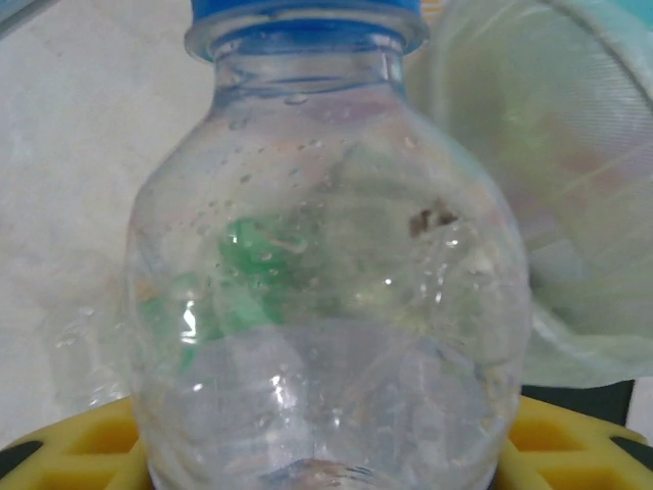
* **the point at (x=597, y=45) depth estimate:** 31cm
* **the point at (x=608, y=361) observed depth:** 20cm
* **the point at (x=640, y=354)-the point at (x=537, y=418) closer to camera:** The point at (x=537, y=418)
* **nearer the camera, the point at (x=45, y=376) or the point at (x=533, y=353):** The point at (x=533, y=353)
* **the point at (x=566, y=180) distance from lens:** 38cm
* **estimated 3D distance, the point at (x=566, y=180) to the point at (x=640, y=354):** 21cm
* **line length the point at (x=45, y=376) to the point at (x=608, y=361):** 40cm
